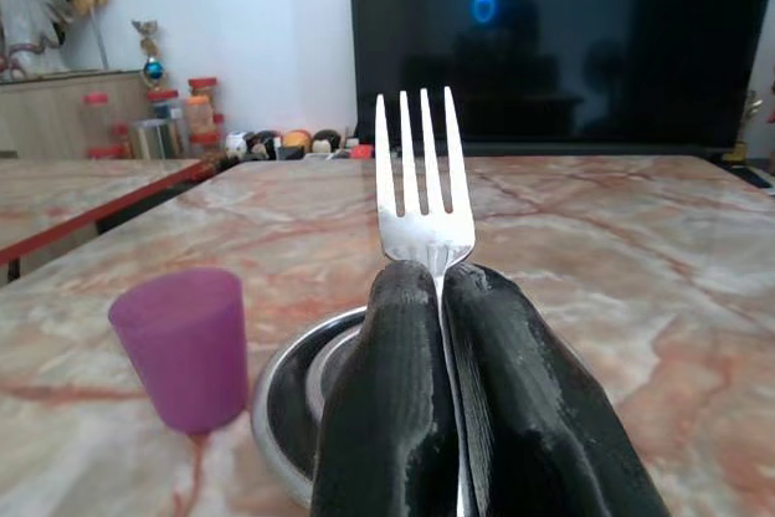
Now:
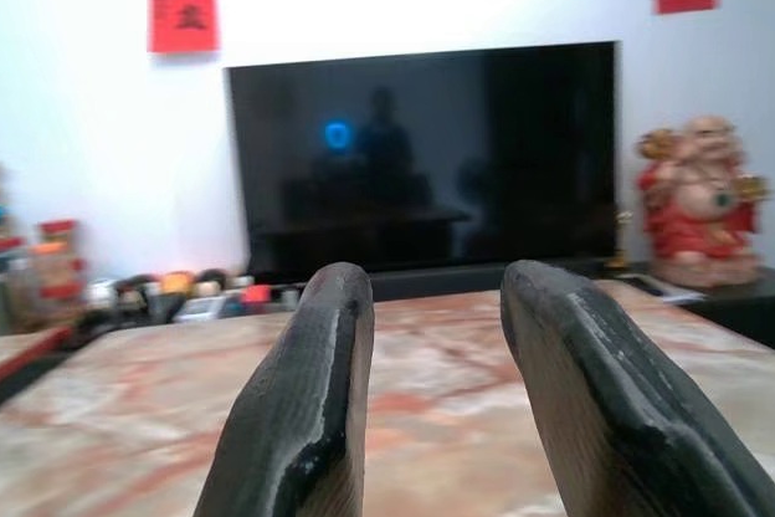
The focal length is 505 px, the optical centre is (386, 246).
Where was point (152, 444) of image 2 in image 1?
[270, 222]
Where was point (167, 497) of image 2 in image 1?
[279, 246]
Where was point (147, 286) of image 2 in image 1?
[273, 140]
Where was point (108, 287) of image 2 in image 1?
[241, 139]
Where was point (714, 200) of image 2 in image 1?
out of view
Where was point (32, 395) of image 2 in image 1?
[194, 192]
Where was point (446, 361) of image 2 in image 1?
[500, 196]
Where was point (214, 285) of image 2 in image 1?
[327, 143]
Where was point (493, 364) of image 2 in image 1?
[538, 202]
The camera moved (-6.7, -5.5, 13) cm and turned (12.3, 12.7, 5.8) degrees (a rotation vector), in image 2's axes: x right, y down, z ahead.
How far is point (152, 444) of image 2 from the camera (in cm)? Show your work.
Same point in image 1: (270, 222)
Lens distortion: small
Corrected for the turn = (270, 222) rotated by (-12.3, -12.7, -5.8) degrees = (144, 353)
Shift in y = 353 - 444 = -91 px
Pixels from centre = 353 - 246 = 107 px
Depth = (focal length × move down - pixels from centre × move ahead) / shift = (505 × (-5.5) - 107 × 13) / (-91) = (-2777.5 - 1391) / (-91) = -4168.5 / (-91) = 45.8 cm
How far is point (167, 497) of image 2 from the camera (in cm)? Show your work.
Same point in image 1: (279, 246)
Lens distortion: small
Corrected for the turn = (279, 246) rotated by (-12.3, -12.7, -5.8) degrees = (156, 379)
Shift in y = 379 - 497 = -118 px
Pixels from centre = 379 - 246 = 133 px
Depth = (focal length × move down - pixels from centre × move ahead) / shift = (505 × (-5.5) - 133 × 13) / (-118) = (-2777.5 - 1729) / (-118) = -4506.5 / (-118) = 38.2 cm
